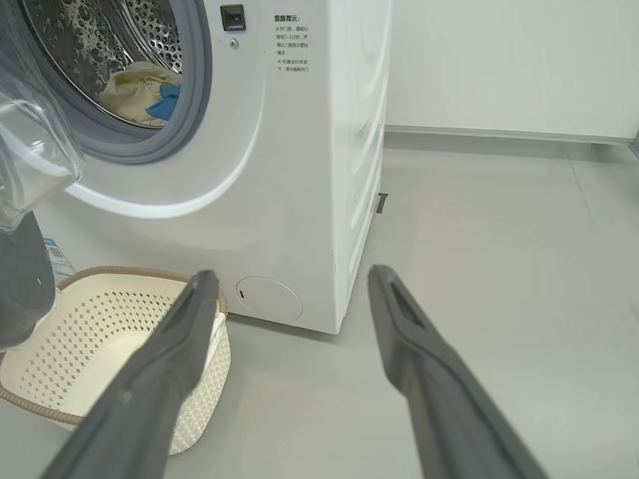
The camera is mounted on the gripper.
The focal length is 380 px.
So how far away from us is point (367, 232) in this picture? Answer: Approx. 780 millimetres.
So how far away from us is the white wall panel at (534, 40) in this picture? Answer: Approx. 850 millimetres.
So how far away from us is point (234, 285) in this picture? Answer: Approx. 589 millimetres.
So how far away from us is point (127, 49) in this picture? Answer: Approx. 625 millimetres.
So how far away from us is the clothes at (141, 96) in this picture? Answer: Approx. 565 millimetres.
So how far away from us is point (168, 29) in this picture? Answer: Approx. 657 millimetres.
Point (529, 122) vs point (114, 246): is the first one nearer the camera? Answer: No.
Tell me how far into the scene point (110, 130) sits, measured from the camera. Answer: Approx. 520 millimetres.
